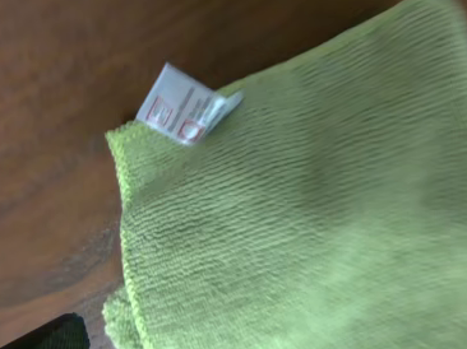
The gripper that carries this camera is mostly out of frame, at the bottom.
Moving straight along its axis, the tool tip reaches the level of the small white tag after seven centimetres.
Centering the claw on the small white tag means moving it three centimetres to the left and four centimetres up.
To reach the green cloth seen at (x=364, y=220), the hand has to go right.
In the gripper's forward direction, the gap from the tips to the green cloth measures six centimetres.
